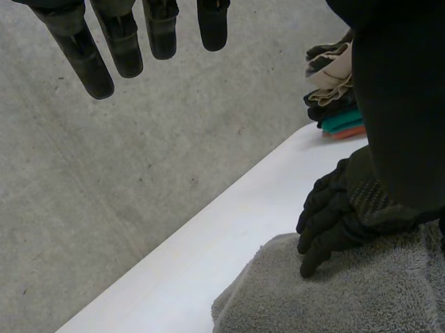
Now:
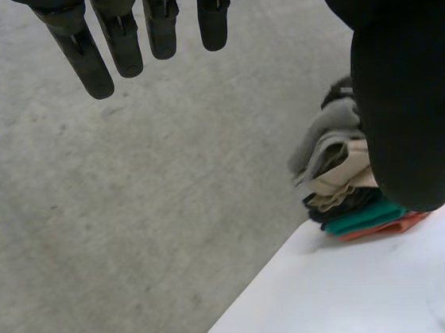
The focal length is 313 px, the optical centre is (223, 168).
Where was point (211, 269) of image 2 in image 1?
[210, 157]
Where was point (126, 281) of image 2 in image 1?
[130, 156]
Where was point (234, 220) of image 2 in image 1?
[236, 115]
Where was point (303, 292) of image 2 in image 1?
[293, 178]
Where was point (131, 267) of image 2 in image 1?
[135, 144]
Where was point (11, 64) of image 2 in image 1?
out of view
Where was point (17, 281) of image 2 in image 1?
[30, 142]
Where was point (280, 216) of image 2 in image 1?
[280, 118]
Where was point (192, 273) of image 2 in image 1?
[192, 158]
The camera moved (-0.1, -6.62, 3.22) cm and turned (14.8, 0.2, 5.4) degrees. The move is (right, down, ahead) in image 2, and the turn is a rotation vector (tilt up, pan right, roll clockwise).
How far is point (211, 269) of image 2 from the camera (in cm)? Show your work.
Match in image 1: (210, 157)
Lens distortion: small
With the camera's turn undone = (210, 157) rotated by (-14.8, -0.2, -5.4) degrees = (211, 240)
Disparity in y = 240 - 269 = -29 px
Pixels from centre = 240 - 168 = 72 px
Depth = (focal length * move down - pixels from centre * move ahead) / disparity = (313 * (-6.62) - 72 * 3.22) / (-29) = (-2072.06 - 231.84) / (-29) = -2303.9 / (-29) = 79.4 cm
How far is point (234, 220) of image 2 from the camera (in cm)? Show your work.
Match in image 1: (236, 115)
Lens distortion: small
With the camera's turn undone = (236, 115) rotated by (-14.8, -0.2, -5.4) degrees = (234, 195)
Disparity in y = 195 - 220 = -25 px
Pixels from centre = 195 - 168 = 27 px
Depth = (focal length * move down - pixels from centre * move ahead) / disparity = (313 * (-6.62) - 27 * 3.22) / (-25) = (-2072.06 - 86.94) / (-25) = -2159 / (-25) = 86.4 cm
